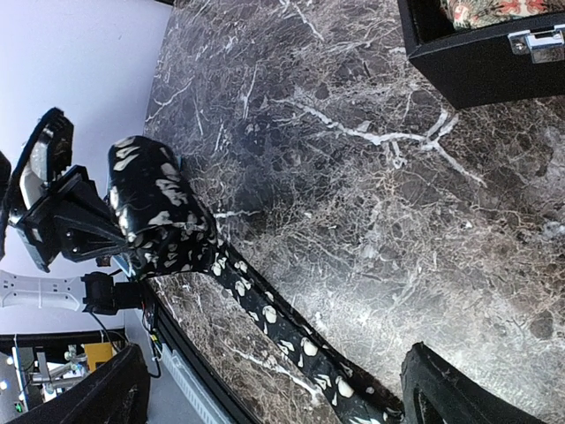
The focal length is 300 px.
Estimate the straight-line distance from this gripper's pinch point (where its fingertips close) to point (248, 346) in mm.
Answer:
257

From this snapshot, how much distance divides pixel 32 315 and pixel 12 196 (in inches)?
27.10

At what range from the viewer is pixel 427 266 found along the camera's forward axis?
18.0 cm

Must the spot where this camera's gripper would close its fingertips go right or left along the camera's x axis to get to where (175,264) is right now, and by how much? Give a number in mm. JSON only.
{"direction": "left", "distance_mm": 93}

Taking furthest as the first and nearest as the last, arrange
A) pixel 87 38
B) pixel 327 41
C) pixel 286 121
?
pixel 87 38
pixel 286 121
pixel 327 41

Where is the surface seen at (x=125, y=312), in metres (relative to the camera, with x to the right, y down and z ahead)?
(-0.446, 0.299, 0.800)

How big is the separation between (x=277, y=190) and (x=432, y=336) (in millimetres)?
194

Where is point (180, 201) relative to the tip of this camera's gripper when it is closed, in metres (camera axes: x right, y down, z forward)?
(-0.064, -0.059, 0.104)

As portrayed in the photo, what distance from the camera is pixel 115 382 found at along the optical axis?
0.232ft

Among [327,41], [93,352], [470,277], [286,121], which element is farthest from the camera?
[93,352]

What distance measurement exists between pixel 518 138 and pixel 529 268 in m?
0.076

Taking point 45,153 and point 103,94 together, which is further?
point 103,94

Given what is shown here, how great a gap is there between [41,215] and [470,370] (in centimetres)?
34.4

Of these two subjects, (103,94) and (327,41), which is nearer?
(327,41)

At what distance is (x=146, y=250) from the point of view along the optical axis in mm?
228

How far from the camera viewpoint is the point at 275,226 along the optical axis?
299 millimetres

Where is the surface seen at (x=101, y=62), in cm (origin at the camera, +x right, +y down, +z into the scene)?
(-44.7, -38.7, 62.5)

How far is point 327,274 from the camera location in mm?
247

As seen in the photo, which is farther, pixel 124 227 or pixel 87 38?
pixel 87 38

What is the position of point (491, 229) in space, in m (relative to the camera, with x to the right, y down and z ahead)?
(0.130, 0.010, 0.149)

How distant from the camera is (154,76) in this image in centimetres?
68.2

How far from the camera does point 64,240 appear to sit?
234 millimetres

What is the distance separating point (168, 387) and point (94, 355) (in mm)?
431

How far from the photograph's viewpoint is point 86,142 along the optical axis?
657 millimetres

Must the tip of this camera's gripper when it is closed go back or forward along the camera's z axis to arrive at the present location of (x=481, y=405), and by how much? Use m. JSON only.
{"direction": "back", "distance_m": 0.042}

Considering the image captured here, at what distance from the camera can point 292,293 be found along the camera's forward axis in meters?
0.277

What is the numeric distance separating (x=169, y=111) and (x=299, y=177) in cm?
40.2
